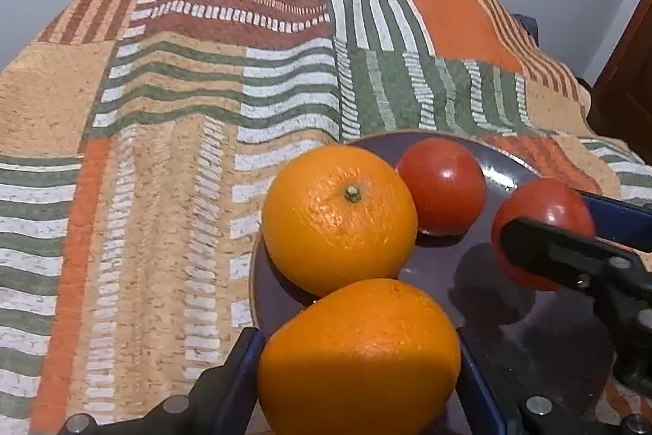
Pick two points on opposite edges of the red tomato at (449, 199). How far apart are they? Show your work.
Physical size: about 5.0 cm
Edge pixels: (427, 138), (462, 233)
Size in pixels = sqrt((462 - 427)^2 + (233 - 138)^2) = 101 px
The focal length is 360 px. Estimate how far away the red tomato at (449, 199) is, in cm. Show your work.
Distance from the camera = focal length * physical size / size in pixels = 360 * 5.0 / 101 = 17.8 cm
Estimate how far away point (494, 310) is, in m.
0.173
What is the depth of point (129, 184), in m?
0.179
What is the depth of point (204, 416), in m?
0.069
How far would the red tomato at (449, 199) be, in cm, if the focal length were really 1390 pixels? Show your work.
Distance from the camera = focal length * physical size / size in pixels = 1390 * 5.0 / 101 = 68.8 cm
